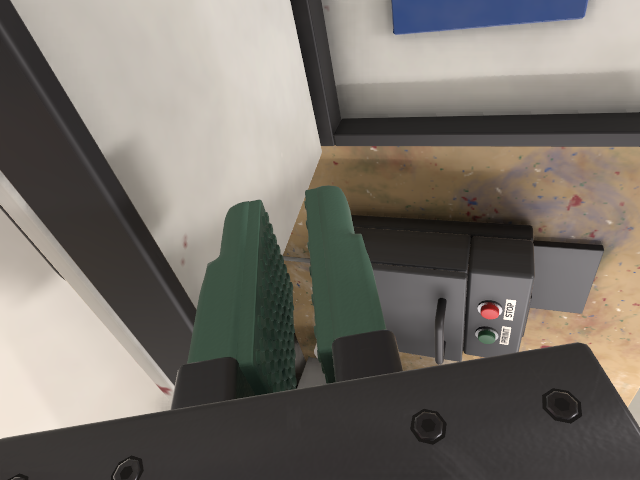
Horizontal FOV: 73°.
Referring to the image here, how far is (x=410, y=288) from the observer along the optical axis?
599 mm

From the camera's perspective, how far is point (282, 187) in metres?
0.35

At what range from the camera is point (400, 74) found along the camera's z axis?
1.385 ft

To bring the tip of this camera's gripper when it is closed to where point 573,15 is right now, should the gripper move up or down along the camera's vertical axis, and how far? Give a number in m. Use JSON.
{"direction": "up", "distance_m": 0.175}

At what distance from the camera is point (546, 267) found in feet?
2.08

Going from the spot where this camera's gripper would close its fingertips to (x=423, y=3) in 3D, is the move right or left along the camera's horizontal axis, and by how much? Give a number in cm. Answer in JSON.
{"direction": "right", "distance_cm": 9.3}

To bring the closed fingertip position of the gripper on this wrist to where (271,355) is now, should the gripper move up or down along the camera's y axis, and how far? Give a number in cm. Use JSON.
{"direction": "down", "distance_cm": 2.5}

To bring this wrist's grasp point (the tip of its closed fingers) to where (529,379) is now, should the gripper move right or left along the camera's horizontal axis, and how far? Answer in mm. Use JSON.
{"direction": "right", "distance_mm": 36}

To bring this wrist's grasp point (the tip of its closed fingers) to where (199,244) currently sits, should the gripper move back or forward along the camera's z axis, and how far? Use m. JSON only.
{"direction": "forward", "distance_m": 0.100}

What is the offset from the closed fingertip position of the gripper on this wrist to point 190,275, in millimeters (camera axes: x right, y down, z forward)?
(-60, 17, 92)

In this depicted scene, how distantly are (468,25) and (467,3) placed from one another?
17mm

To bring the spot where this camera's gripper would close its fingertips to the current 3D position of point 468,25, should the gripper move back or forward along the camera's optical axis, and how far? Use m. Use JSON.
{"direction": "forward", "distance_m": 0.233}

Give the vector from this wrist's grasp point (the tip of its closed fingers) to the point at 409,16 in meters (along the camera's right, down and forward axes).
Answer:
(0.084, -0.193, 0.242)

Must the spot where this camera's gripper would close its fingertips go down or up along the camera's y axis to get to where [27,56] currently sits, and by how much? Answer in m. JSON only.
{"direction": "up", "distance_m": 0.043}

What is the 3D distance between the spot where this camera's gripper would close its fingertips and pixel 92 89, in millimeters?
100

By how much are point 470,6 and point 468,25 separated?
0.048ft

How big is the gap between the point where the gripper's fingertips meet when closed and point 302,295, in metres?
0.77

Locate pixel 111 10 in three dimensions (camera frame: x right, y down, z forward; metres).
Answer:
(-0.081, -0.089, 0.169)

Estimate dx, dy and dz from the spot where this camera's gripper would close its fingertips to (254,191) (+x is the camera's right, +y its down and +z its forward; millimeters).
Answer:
(-38, -34, 165)

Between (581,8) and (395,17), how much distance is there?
143 millimetres
